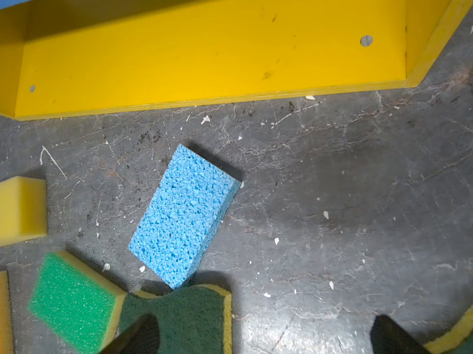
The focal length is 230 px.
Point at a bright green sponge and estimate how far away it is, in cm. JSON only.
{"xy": [77, 300], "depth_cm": 24.7}
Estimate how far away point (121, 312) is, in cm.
22.7
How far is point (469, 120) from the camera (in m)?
0.18
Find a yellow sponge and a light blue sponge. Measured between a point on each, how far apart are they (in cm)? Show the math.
Yellow sponge: at (7, 207), depth ≈ 27.8 cm
Light blue sponge: at (193, 195), depth ≈ 22.6 cm
Difference across the image ≈ 24.6 cm
Depth difference = 27.8 - 22.6 = 5.2 cm
Straight-line distance = √(difference across the image² + depth difference²) = √(24.6² + 5.2²) = 25.1 cm
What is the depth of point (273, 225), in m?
0.21
